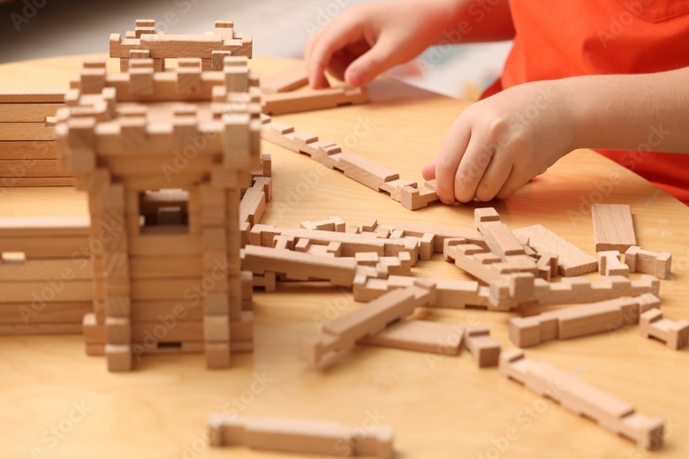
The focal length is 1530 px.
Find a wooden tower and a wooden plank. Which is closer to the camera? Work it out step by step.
Wooden tower: at (164, 198), depth ≈ 83.9 cm
Wooden plank: at (312, 100), depth ≈ 115.3 cm
Comparison: 83.9 < 115.3
Answer: wooden tower
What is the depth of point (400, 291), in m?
0.878
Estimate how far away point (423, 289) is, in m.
0.884
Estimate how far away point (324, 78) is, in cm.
118.2
